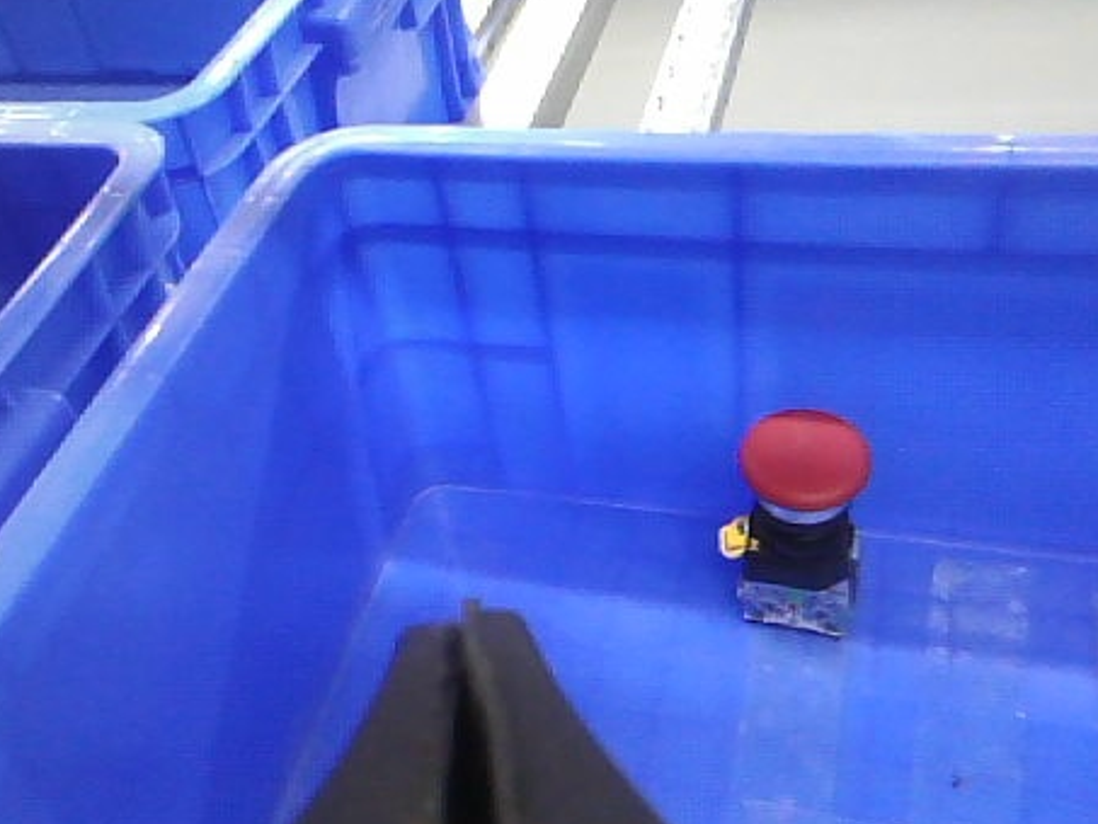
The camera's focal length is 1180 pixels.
Query: need width of the red button
Result: 36mm
